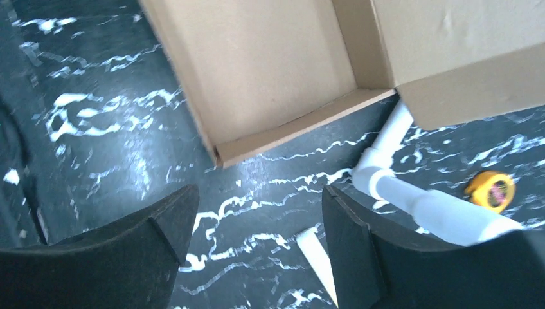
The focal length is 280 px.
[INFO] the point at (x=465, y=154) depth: 382 millimetres
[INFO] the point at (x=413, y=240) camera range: 71 millimetres
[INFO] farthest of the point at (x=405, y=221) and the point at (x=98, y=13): the point at (x=405, y=221)
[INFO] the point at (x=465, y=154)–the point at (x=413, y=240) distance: 388 millimetres
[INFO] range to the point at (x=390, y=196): 269 millimetres
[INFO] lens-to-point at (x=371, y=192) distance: 295 millimetres
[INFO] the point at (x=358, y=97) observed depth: 284 millimetres
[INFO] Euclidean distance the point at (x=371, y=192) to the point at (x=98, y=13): 314 millimetres
